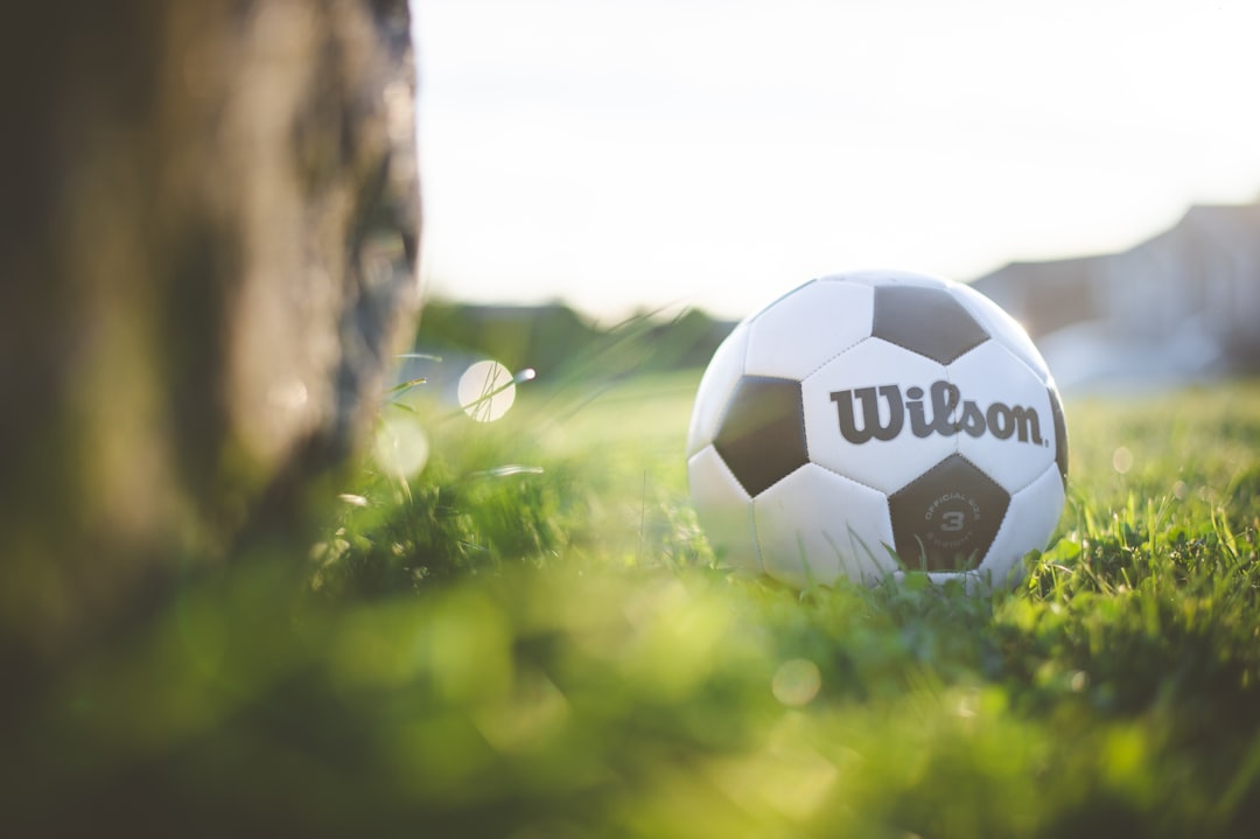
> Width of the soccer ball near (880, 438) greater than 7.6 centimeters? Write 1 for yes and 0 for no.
1
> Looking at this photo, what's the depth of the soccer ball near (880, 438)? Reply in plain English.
From where the picture was taken, the soccer ball near (880, 438) is about 46.5 centimeters away.
